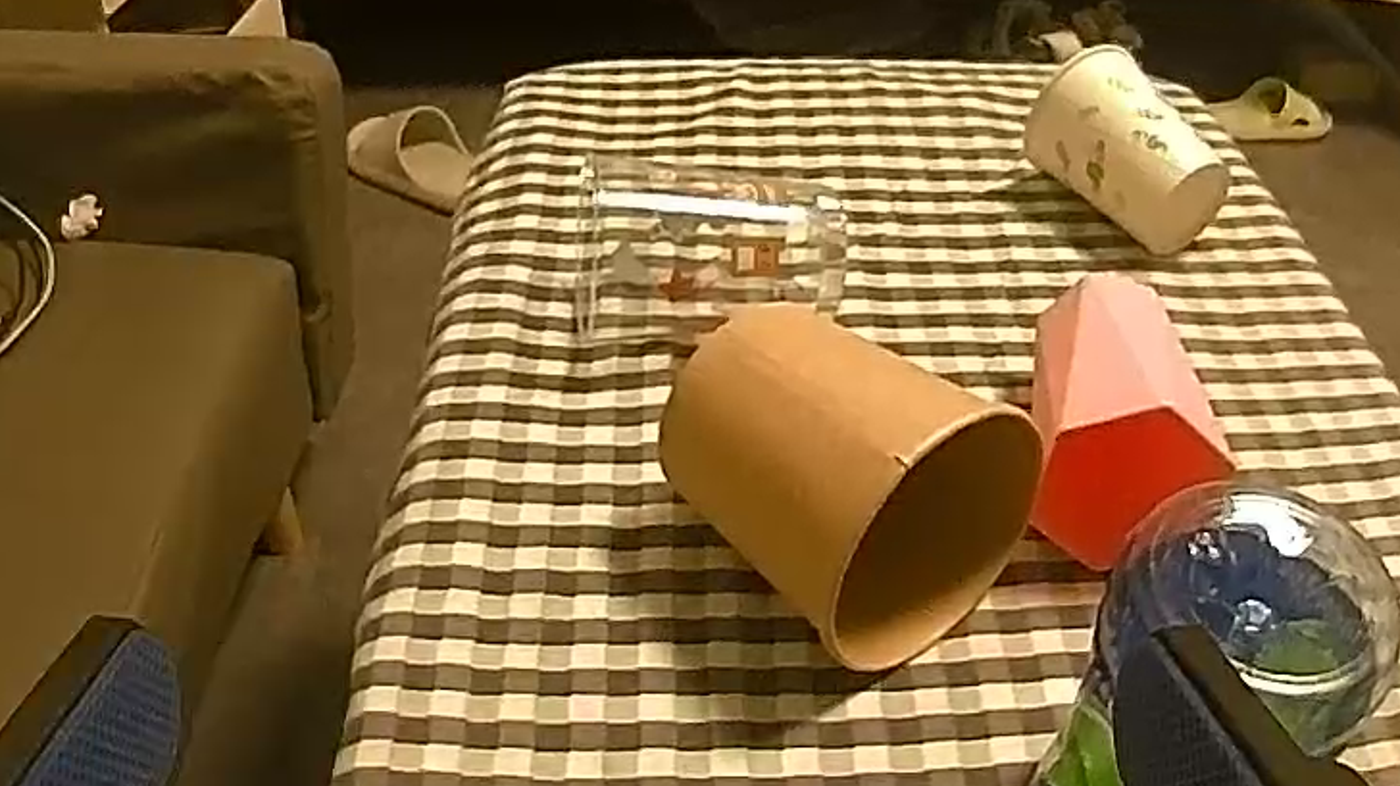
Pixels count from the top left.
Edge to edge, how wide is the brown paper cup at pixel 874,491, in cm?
8 cm
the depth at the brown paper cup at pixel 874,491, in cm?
29 cm
